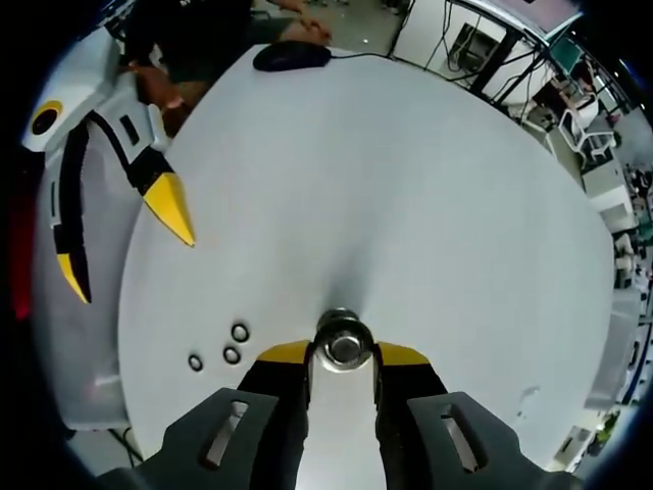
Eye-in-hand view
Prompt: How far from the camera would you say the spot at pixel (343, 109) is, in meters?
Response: 0.210 meters.

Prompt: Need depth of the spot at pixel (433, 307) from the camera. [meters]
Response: 0.180 meters.

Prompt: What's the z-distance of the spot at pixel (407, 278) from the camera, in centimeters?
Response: 18.3 centimeters.

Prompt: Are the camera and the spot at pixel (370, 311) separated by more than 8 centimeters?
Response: Yes.

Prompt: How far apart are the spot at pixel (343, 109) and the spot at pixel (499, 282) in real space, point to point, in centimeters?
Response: 26.1 centimeters.

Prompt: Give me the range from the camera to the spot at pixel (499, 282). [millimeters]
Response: 187 millimeters.

